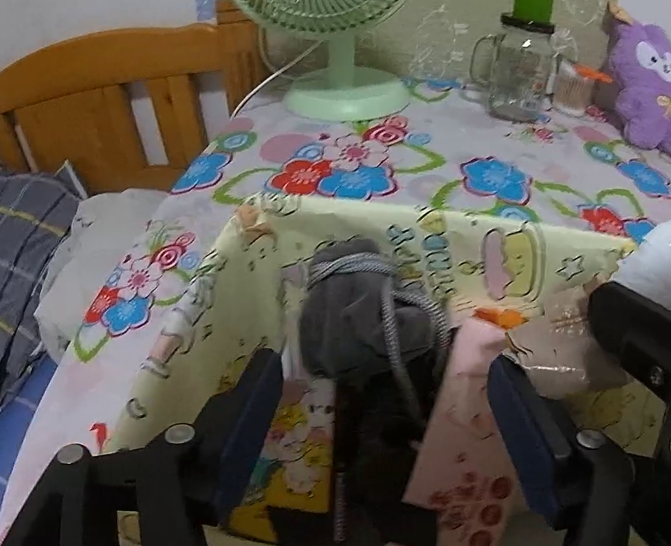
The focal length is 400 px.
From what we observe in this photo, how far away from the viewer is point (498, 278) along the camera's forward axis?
0.183 metres

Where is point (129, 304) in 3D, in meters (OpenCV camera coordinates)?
(-0.157, 0.025, 0.274)

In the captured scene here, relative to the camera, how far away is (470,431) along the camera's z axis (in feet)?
0.418

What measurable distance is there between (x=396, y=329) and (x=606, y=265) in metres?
0.114

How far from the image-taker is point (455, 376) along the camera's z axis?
0.137 m

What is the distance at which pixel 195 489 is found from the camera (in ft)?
0.221

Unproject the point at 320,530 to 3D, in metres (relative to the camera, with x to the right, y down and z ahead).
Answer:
(-0.009, 0.102, 0.135)

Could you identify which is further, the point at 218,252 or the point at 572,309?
the point at 218,252

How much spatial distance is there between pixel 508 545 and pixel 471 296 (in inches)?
5.06

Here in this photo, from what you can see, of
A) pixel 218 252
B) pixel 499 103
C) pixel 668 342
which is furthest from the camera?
pixel 499 103

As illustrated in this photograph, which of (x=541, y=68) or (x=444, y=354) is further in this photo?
(x=541, y=68)

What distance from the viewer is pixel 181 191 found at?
1.228ft

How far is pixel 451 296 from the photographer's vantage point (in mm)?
197

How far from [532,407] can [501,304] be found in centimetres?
11.9

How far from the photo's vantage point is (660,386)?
0.064 metres

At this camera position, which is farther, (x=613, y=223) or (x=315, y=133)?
(x=315, y=133)

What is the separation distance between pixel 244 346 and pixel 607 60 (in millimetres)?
652

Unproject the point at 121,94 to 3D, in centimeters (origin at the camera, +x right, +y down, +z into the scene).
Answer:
(-42.5, -33.3, 63.8)

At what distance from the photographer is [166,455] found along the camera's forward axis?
72mm

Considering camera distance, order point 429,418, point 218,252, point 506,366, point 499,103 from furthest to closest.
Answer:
point 499,103 → point 218,252 → point 429,418 → point 506,366

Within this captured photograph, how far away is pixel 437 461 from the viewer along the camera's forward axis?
0.124 meters

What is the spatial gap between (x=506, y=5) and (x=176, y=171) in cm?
67.2

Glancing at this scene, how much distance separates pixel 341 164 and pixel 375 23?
6.49 inches
